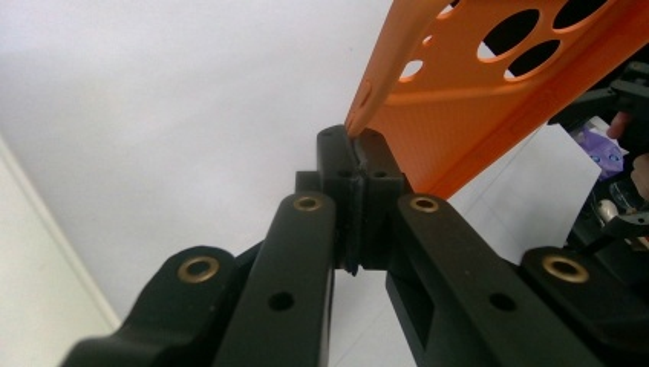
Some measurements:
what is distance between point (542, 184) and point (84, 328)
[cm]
~47.3 cm.

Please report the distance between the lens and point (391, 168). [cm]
~9.1 cm.

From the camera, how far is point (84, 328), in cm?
~17.7 cm.

